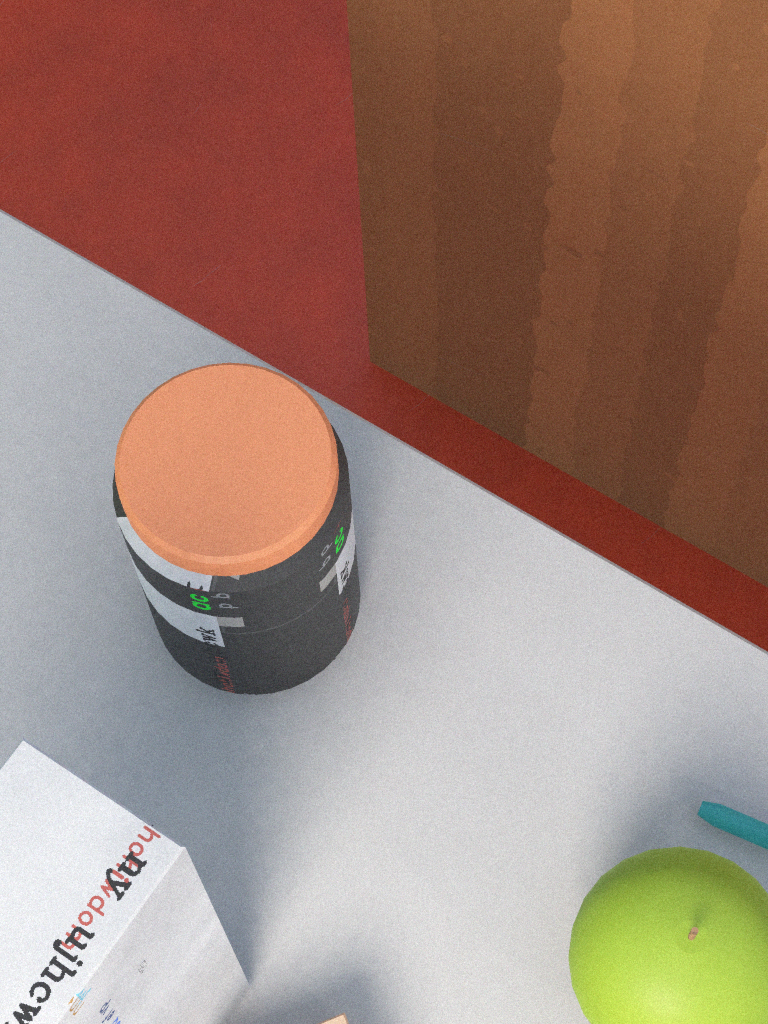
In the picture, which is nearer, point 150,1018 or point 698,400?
point 150,1018

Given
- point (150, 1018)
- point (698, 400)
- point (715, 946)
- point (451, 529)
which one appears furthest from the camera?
point (698, 400)

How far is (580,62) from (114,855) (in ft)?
2.479

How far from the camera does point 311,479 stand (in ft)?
2.288

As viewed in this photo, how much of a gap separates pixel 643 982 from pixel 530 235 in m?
0.792

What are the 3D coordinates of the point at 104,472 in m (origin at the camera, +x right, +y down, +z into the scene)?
(-0.121, -0.017, 0.855)

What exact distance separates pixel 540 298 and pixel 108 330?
0.632m

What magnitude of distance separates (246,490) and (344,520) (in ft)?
0.141

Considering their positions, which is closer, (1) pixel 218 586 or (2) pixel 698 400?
(1) pixel 218 586

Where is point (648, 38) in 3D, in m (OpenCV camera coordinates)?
(0.153, -0.273, 1.135)

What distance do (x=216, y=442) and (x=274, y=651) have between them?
0.100 metres

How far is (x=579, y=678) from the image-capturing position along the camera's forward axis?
0.811 m

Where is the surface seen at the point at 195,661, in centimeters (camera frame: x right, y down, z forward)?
(-7.5, 6.0, 78.5)

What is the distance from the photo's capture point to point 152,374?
34.41 inches

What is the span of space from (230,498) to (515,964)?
0.220m

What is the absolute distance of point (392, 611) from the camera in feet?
2.707

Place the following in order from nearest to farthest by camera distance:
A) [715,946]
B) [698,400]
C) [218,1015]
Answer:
[715,946] → [218,1015] → [698,400]

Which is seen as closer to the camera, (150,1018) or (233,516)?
(150,1018)

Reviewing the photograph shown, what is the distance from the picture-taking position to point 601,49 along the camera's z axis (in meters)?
1.169

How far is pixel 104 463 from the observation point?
2.811 feet

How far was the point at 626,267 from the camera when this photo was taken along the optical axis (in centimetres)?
135.5

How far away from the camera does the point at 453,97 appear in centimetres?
130.7

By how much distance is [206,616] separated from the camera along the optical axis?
728 mm
